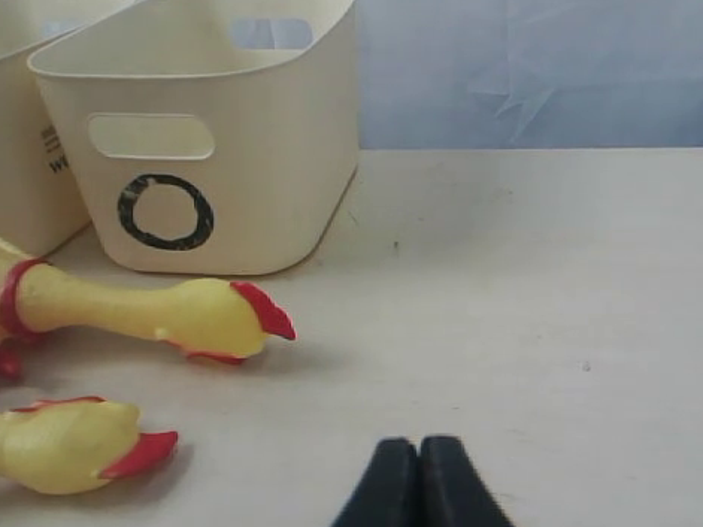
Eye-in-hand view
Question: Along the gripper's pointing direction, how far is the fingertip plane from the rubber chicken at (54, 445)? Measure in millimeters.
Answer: About 196 millimeters

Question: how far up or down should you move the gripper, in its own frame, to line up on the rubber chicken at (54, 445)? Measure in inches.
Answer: Down by 4.4 inches

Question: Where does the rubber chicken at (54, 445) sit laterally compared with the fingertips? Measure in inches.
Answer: Left by 6.5 inches

